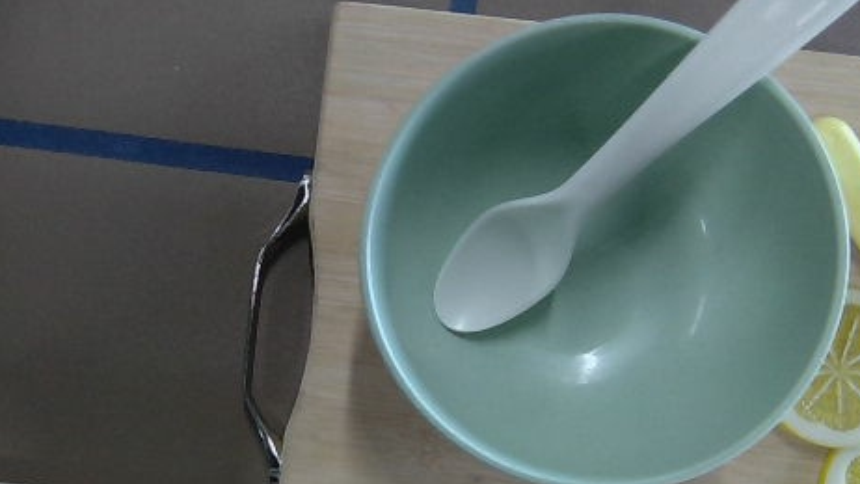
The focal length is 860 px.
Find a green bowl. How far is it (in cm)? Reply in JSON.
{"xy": [684, 330], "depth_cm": 28.2}
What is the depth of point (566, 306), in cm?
29.8
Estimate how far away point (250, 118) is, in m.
0.327
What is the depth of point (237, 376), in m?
0.330
